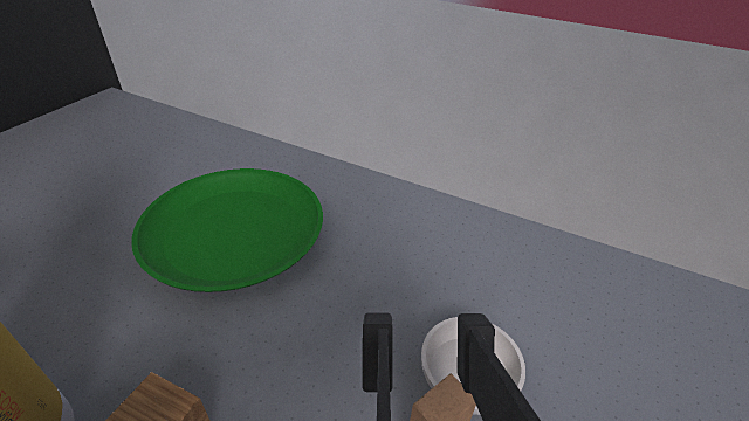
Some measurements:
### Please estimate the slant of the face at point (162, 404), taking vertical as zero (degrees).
90 deg

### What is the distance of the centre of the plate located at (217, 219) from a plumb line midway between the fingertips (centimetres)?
20.0 cm

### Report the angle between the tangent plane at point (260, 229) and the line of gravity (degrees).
90 deg

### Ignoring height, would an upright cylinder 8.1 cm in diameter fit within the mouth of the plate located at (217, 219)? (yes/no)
Yes

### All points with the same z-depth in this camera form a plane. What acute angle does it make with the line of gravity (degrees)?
40 deg

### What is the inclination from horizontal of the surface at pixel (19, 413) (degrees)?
90 deg

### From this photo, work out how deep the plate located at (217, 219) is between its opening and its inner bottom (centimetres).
1.1 cm

